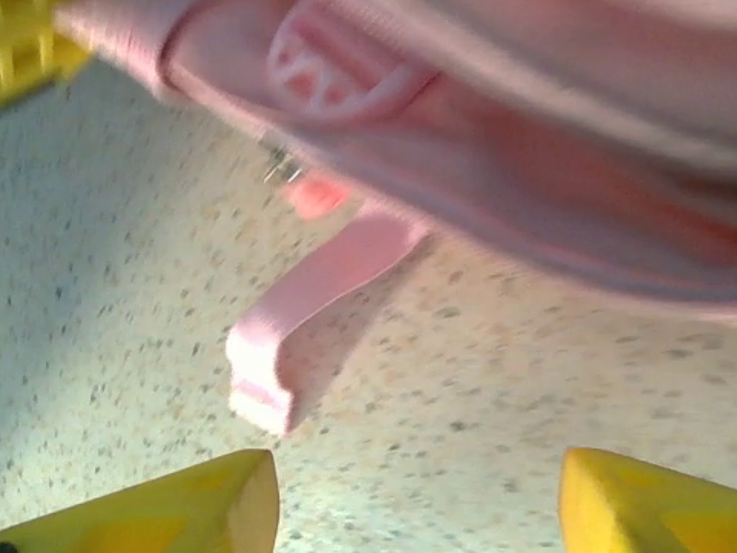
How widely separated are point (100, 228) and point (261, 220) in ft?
0.251

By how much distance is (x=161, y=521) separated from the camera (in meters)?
0.073

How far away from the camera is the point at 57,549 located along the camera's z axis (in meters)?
0.067

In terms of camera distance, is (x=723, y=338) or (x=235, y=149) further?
(x=235, y=149)

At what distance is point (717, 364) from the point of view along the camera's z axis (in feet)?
0.551

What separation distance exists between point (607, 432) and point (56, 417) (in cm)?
21.5

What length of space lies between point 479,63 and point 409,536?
14.9cm

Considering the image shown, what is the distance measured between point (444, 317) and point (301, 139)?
0.089m

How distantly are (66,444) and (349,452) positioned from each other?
0.408 feet

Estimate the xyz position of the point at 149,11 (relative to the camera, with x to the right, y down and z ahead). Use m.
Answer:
(-0.050, -0.061, 0.139)

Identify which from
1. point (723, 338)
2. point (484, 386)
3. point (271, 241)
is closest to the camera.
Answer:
point (723, 338)

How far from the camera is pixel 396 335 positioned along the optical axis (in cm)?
20.4

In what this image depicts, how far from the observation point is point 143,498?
3.04 inches

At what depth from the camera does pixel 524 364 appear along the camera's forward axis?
0.188m

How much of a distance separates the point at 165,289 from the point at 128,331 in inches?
0.92

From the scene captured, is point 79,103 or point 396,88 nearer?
point 396,88

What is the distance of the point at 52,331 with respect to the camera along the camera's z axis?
26.0cm

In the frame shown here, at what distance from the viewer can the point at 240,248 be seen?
0.754 feet

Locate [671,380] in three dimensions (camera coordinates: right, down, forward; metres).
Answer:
(0.090, 0.031, 0.172)

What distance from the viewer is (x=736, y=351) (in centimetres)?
16.6

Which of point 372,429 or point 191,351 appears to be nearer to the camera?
point 372,429

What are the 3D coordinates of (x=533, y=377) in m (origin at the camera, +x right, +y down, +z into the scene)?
(0.052, 0.032, 0.187)

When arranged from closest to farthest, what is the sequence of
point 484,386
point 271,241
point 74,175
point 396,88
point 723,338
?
point 396,88 → point 723,338 → point 484,386 → point 271,241 → point 74,175
